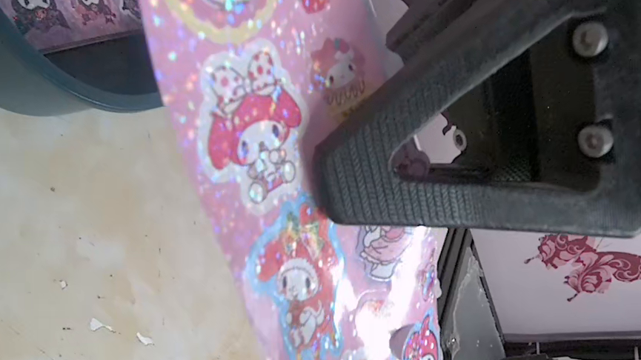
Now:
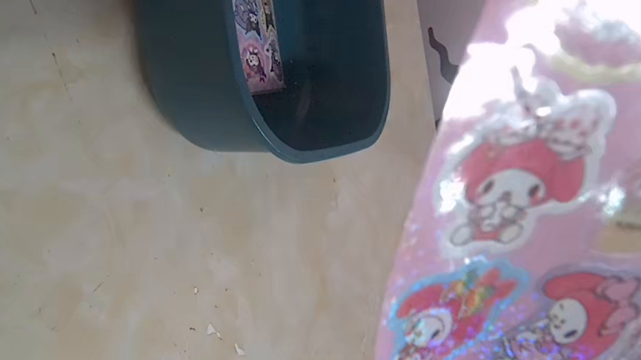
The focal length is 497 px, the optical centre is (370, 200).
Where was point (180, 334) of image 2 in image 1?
[49, 338]
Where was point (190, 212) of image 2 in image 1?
[36, 196]
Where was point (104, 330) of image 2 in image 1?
out of view
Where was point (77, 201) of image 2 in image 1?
out of view
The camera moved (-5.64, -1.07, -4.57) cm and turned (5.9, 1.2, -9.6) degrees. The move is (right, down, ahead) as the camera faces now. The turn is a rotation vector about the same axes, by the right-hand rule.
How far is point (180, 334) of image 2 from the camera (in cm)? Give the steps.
Same point in image 1: (49, 338)
Lens distortion: small, but non-square pixels can throw off triangulation
Estimated depth ≈ 25.1 cm
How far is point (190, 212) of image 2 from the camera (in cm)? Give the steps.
Same point in image 1: (36, 196)
Lens distortion: small
Without the rotation = (36, 196) rotated by (-5.9, -1.2, 9.6) degrees = (22, 190)
Shift in x = 22 - 190 = -168 px
Pixels from centre = 22 - 370 = -348 px
Depth = (focal length * move right - pixels from centre * move ahead) / shift = (497 * (-5.64) - (-348) * (-4.57)) / (-168) = (-2803.08 - 1590.36) / (-168) = -4393.44 / (-168) = 26.2 cm
